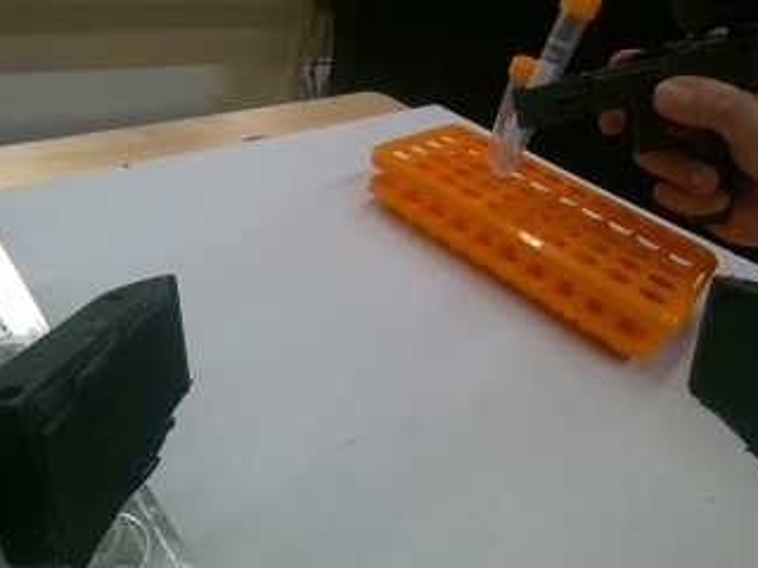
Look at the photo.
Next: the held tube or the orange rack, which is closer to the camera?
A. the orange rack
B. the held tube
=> B
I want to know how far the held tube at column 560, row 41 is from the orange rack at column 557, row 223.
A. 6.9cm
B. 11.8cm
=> B
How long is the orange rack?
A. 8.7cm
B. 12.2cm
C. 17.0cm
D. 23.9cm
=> D
